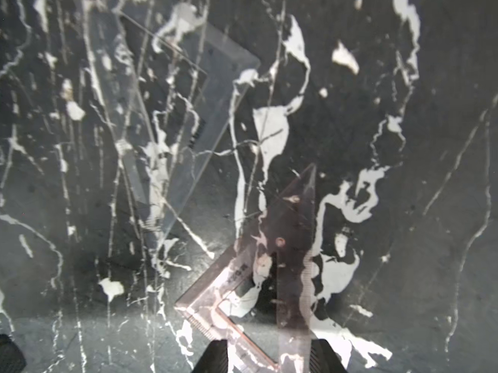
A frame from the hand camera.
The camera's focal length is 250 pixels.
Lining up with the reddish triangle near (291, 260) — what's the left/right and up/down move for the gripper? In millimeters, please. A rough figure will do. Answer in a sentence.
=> That's 4 millimeters right and 19 millimeters up.
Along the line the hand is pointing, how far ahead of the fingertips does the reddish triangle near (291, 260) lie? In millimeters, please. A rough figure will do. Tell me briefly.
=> Looks like 28 millimeters.
